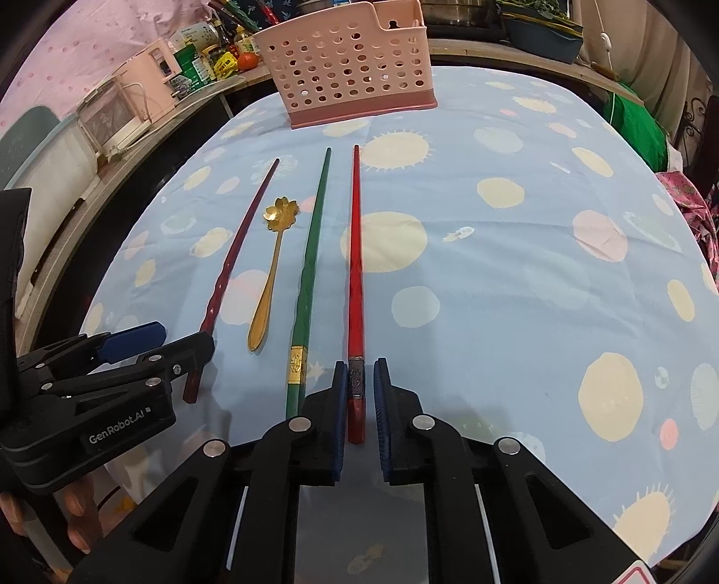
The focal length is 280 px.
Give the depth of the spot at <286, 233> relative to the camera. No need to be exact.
It's roughly 19cm from the lens.

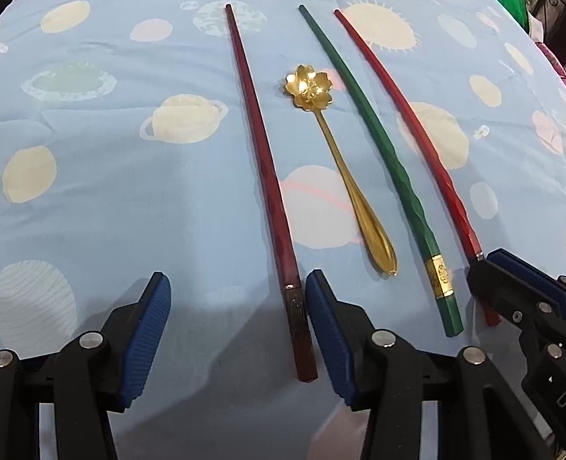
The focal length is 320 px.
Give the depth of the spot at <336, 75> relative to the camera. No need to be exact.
It's roughly 18cm from the lens.

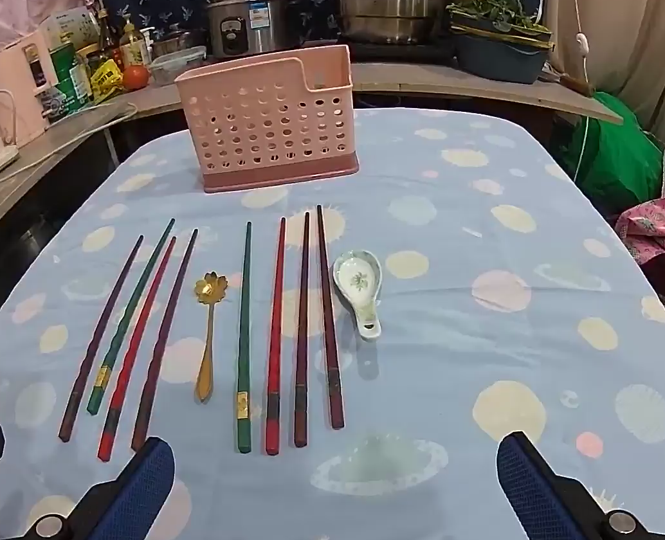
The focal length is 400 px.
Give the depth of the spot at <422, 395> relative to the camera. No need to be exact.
It's roughly 23cm from the lens.

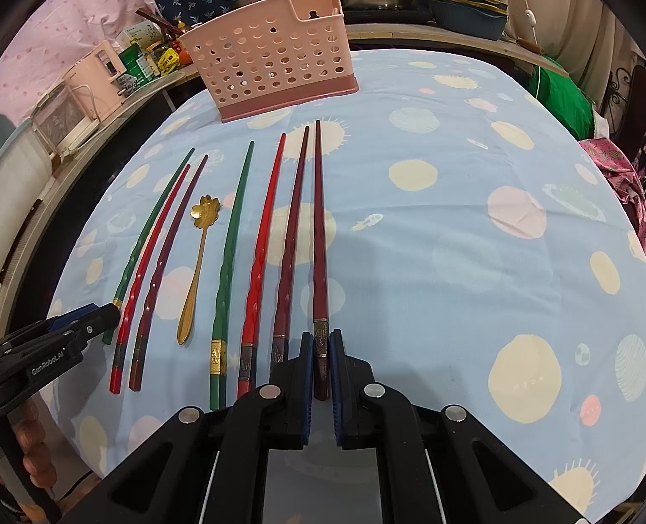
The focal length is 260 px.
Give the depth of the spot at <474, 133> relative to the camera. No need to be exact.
It's roughly 19cm from the lens.

